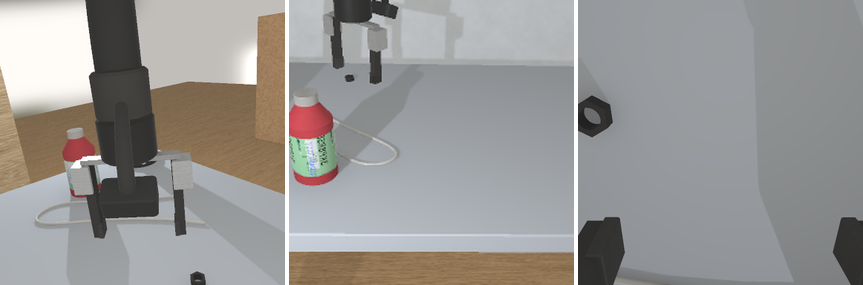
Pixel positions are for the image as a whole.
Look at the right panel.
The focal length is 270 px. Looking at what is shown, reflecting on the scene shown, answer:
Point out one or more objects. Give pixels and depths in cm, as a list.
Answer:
- nut [584,123]: 12.9 cm

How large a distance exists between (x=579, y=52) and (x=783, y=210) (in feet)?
0.444

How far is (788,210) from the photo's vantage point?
0.526ft

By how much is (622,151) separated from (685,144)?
0.033 m

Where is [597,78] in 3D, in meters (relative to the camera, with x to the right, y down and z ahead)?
(-0.058, -0.030, 0.124)

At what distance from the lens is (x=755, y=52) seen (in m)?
0.123

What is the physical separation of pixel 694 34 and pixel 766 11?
3.2cm

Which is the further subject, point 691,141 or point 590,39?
point 691,141

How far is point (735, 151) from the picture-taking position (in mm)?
143

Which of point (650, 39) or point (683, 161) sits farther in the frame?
point (683, 161)

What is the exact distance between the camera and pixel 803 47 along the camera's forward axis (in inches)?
4.87

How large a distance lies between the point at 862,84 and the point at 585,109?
13.4 cm

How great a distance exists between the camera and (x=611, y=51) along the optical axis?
0.394 feet

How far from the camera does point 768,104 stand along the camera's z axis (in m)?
0.134

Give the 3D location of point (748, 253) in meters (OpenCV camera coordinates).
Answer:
(0.018, 0.071, 0.173)

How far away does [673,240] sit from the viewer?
16.6 centimetres

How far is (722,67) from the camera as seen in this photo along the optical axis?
0.412 ft

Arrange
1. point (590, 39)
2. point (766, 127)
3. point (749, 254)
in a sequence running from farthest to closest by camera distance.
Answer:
point (749, 254) → point (766, 127) → point (590, 39)
